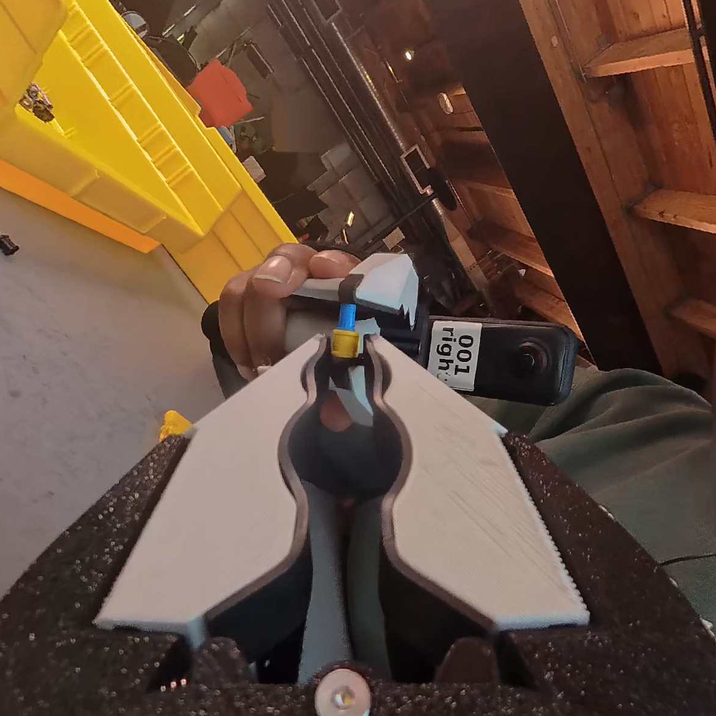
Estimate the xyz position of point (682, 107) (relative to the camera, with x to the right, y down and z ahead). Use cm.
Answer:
(225.3, -171.0, 353.2)

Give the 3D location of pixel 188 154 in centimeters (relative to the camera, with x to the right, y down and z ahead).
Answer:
(-15.0, -17.7, 44.6)

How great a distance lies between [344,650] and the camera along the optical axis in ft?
0.93

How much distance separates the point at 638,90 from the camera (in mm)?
3793

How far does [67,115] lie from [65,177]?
22.3 centimetres

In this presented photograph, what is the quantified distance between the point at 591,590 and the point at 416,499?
28 millimetres

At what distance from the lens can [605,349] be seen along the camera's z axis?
4.91 m

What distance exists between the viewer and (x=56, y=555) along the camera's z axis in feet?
0.23

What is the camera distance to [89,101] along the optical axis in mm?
458

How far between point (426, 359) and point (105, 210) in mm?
232

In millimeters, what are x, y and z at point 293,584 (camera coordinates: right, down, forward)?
(-9, 33, 68)

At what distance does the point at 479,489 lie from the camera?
8.3cm

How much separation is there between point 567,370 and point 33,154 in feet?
0.99

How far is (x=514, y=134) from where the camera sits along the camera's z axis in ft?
13.78

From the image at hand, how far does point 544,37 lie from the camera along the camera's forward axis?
12.071 feet

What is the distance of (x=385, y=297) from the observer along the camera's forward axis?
0.16 meters
